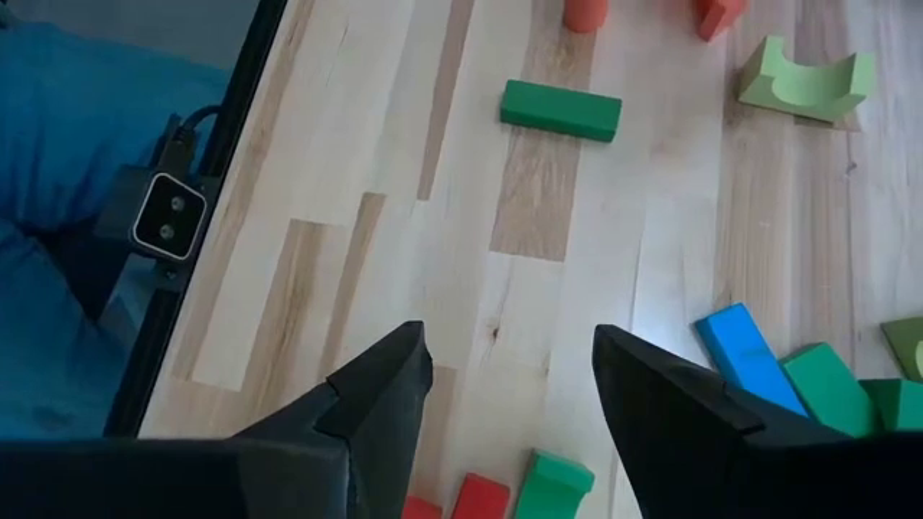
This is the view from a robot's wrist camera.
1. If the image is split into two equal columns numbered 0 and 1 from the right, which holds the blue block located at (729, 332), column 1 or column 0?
column 0
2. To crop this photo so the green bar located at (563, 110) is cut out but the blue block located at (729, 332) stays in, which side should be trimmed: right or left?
left
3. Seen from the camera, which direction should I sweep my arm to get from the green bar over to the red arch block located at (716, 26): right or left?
right
